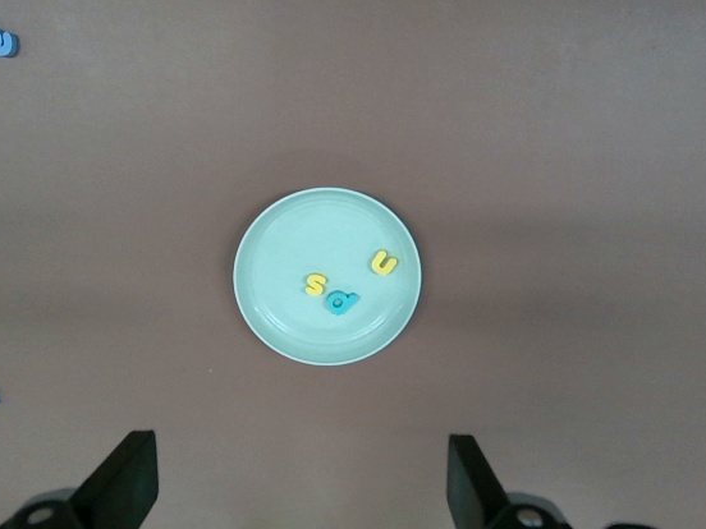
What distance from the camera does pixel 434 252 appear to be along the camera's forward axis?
54.3cm

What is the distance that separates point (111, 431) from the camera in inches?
23.35

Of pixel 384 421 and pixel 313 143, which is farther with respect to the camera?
pixel 384 421

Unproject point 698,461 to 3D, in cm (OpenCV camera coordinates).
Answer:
(44.0, 25.1, 63.5)

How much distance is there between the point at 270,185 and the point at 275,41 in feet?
0.460

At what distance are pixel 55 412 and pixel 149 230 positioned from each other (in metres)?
0.263

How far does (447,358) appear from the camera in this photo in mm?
580

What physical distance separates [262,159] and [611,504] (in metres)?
0.619

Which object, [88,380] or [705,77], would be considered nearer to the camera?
[705,77]

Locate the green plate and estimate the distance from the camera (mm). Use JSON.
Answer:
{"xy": [297, 244], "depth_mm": 531}

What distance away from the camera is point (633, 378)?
598 millimetres

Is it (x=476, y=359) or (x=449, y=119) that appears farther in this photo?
(x=476, y=359)

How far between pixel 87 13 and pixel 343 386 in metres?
0.472

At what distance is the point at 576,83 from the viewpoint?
19.55 inches

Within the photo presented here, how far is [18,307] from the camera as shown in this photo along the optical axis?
0.542 meters

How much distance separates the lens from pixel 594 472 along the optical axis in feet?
2.080

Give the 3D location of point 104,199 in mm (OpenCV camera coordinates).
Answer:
(-262, -68, 512)

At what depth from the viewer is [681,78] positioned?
0.499 meters
